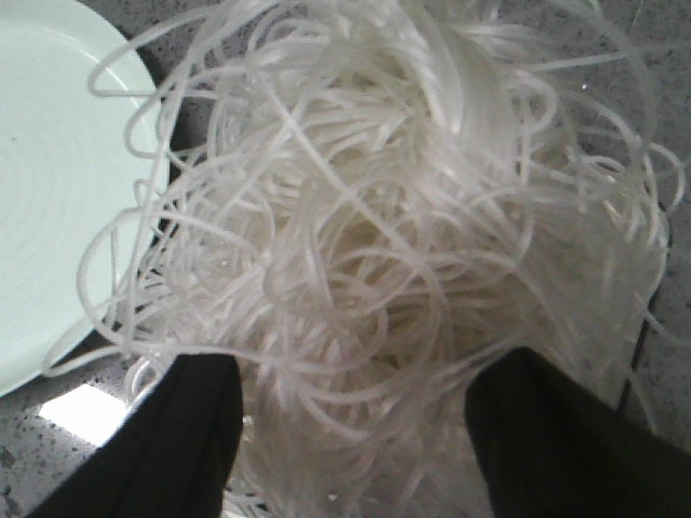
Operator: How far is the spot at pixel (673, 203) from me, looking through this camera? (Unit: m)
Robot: Measured from the camera, the spot at pixel (673, 203) is 0.227 m away.
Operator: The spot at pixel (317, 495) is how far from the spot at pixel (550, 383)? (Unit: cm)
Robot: The spot at pixel (550, 383) and the spot at pixel (317, 495) sit about 6.1 cm from each other.
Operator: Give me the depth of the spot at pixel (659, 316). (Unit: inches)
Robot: The distance from the camera to the spot at pixel (659, 316) is 8.5 in.
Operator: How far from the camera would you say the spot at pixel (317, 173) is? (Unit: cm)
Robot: Seen from the camera, the spot at pixel (317, 173) lies at a depth of 13.3 cm.
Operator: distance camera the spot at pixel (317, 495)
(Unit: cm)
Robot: Relative to the camera, the spot at pixel (317, 495) sits at a depth of 12.4 cm.
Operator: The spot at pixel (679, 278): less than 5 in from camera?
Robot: nope
